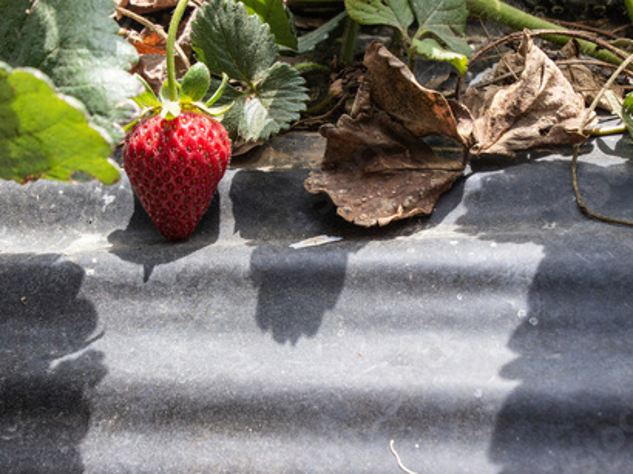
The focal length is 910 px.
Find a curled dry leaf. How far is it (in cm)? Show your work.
Location: (386, 148)
Edge pixels: (368, 226), (406, 68)
Apparent span = sqrt((406 - 368)^2 + (226 - 68)^2) = 163 px
Physical span ≈ 5.1 cm
Depth = focal length * physical span / apparent span = 910 * 5.1 / 163 = 28.5 cm
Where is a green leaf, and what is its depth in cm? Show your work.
Location: (249, 68)
Edge pixels: (212, 2), (280, 130)
Apparent span = sqrt((280 - 212)^2 + (130 - 2)^2) = 145 px
Physical span ≈ 4.8 cm
Depth = focal length * physical span / apparent span = 910 * 4.8 / 145 = 30.1 cm
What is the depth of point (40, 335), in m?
0.252
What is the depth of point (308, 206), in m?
0.289
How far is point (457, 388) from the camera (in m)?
0.237
